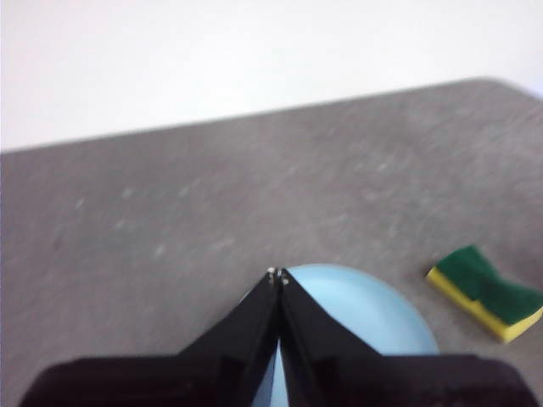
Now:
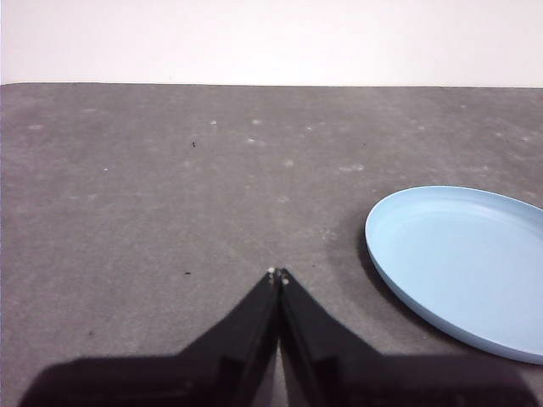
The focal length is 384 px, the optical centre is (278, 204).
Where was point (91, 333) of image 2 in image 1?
out of view
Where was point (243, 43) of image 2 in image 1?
[105, 95]
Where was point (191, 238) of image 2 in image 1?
hidden
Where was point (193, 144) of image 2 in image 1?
[59, 243]
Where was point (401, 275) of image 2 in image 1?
hidden
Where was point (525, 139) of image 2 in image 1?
[382, 168]
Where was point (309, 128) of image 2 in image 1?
[182, 192]
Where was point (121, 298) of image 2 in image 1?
out of view
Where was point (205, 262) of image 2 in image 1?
out of view
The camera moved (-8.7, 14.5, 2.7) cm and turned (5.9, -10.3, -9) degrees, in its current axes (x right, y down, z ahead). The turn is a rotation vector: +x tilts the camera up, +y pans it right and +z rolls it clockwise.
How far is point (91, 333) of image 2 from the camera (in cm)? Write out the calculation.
In image 1: out of view, so can't triangulate
Estimated depth ≈ 25.2 cm
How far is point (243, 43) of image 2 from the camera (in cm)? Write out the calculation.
In image 1: (105, 95)
Lens distortion: small
Without the rotation = (105, 95) rotated by (-5.9, 10.3, 9) degrees = (200, 123)
Disparity in y = 123 - 43 = 80 px
Pixels from centre = 123 - 204 = -81 px
Depth = (focal length * move down - pixels from centre * move ahead) / disparity = (384 * 14.5 - (-81) * 2.7) / 80 = (5568 - (-218.7)) / 80 = 5786.7 / 80 = 72.3 cm
